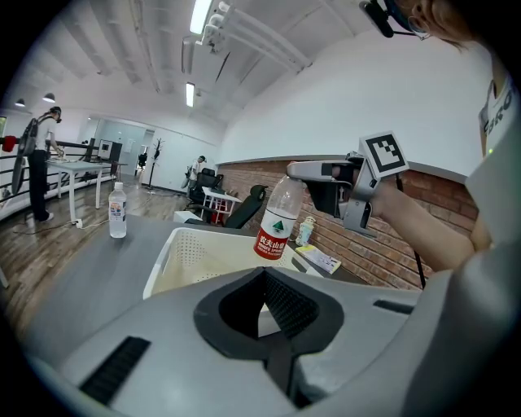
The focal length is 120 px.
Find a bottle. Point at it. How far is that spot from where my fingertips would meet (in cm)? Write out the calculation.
Where the fingertips would meet: at (269, 263), depth: about 11.0 cm
Bottle: at (277, 216), depth: about 21.5 cm
Ahead = object depth - fingertip depth = 21.5 - 11.0 = 10.5 cm
Right of the fingertips: about 2.0 cm
Down from the fingertips: about -3.6 cm
Distance = sqrt(ahead^2 + right^2 + down^2) = sqrt(10.5^2 + 2.0^2 + (-3.6)^2) = 11.3 cm
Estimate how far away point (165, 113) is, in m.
3.03
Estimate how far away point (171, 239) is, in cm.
23.9
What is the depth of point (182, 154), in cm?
380.3
